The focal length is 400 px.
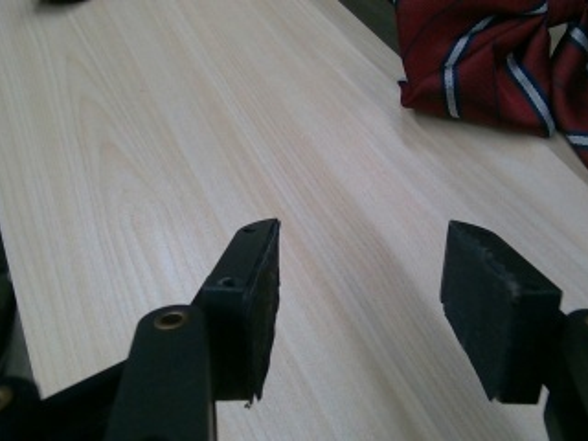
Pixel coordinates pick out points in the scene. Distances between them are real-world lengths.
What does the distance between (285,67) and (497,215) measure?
0.447ft

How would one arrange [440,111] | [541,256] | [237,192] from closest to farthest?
[541,256], [440,111], [237,192]

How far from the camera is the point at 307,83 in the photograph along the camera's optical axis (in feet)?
0.703

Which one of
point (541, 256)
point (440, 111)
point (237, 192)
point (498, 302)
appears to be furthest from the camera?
point (237, 192)

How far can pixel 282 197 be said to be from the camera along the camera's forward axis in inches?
7.56

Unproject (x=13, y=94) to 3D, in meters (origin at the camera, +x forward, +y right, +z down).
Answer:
(0.268, -0.179, -0.081)

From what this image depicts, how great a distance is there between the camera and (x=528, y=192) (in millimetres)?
165

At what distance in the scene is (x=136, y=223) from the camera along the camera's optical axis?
0.677ft

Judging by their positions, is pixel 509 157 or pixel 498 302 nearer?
pixel 498 302

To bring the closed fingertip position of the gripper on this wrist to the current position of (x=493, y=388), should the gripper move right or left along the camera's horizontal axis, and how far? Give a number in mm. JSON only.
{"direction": "right", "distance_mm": 21}

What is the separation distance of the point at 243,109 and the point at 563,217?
0.533ft

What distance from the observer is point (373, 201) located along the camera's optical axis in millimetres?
180

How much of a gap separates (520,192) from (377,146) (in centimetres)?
6.7

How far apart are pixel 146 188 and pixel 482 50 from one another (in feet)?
0.563

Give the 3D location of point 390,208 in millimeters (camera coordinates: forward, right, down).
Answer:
(177, 43, -5)

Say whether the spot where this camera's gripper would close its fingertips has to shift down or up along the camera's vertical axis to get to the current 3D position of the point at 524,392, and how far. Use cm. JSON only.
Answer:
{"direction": "down", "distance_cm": 2.6}

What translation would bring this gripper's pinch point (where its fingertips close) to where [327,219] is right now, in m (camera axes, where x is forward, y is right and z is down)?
(0.071, -0.001, -0.007)

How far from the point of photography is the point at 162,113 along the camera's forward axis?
0.230 meters

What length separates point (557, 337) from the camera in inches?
2.56

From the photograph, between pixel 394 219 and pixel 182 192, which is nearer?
pixel 394 219

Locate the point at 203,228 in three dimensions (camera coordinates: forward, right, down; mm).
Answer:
(196, -43, 4)

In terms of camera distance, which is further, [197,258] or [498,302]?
[197,258]

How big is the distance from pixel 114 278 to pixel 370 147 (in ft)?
0.451

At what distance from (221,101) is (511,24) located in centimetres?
14.6

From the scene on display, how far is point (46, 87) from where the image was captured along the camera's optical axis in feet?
0.863

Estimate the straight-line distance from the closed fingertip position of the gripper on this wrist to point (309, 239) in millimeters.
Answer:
70

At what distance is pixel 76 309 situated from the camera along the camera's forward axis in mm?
196
